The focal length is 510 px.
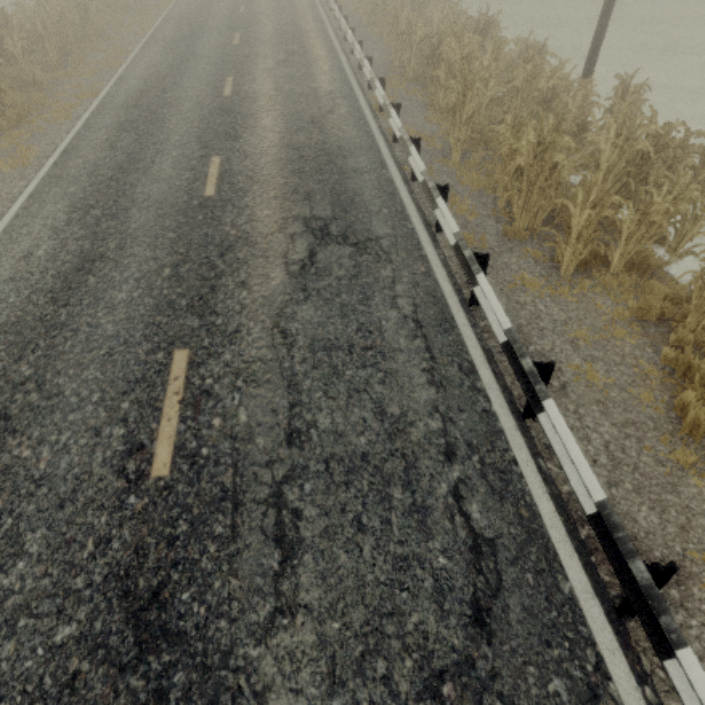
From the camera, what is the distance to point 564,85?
1233cm

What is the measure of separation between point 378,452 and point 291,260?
3.56 meters

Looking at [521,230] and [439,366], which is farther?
[521,230]

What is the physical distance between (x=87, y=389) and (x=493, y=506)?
453cm

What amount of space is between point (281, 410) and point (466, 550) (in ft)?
7.46

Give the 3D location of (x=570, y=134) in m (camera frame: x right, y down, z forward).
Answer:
(4.94, -5.01, 11.59)

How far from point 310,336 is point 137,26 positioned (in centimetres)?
2199

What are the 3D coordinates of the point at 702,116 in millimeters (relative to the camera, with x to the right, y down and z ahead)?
(9953, -6800, 14737)

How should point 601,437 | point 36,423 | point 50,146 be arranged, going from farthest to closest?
point 50,146 > point 601,437 > point 36,423

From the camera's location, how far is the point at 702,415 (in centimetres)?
570

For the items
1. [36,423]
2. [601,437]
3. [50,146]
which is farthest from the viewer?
[50,146]

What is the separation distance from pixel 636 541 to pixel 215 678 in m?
3.82

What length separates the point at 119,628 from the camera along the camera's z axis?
4084 millimetres

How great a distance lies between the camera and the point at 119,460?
5.14 metres

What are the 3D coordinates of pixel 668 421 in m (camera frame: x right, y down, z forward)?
(3.50, 0.73, 6.04)

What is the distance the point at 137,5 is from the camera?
24.4 m

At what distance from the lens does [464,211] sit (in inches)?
361

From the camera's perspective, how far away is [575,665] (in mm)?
4154

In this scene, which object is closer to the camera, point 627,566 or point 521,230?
point 627,566

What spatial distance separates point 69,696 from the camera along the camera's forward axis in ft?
12.4

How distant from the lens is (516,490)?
5173 mm

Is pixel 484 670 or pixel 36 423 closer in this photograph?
pixel 484 670

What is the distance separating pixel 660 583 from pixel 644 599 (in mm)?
314
